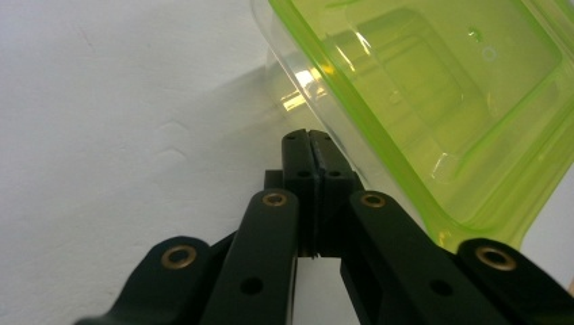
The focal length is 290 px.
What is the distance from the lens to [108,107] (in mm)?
101

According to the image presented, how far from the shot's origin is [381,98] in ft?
0.460

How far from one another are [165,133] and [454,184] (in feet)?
0.446

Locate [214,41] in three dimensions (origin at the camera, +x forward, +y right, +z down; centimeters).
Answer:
(12.4, -3.0, -5.1)

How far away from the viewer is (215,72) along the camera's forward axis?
0.392 feet

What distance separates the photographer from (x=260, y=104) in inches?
4.80

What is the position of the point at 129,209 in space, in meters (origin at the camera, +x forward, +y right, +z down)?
(0.094, -0.050, 0.015)

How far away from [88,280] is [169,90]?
69mm

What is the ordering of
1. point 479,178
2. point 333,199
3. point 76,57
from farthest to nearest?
point 479,178
point 76,57
point 333,199

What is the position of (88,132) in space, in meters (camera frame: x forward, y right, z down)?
(0.097, -0.065, -0.010)

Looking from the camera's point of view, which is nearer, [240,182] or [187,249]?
[187,249]

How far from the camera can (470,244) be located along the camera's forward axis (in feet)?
0.204

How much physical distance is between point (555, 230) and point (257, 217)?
0.599 feet

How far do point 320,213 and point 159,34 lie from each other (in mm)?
95

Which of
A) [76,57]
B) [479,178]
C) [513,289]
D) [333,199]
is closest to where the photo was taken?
[513,289]

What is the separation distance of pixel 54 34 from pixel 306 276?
0.124m

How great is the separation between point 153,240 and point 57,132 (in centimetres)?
4.7

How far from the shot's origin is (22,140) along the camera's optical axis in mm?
90

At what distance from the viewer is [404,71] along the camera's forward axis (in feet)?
0.510

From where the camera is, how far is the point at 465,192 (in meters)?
0.147

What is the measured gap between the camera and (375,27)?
0.155m

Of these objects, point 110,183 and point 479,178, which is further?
point 479,178

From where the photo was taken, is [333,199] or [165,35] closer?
[333,199]
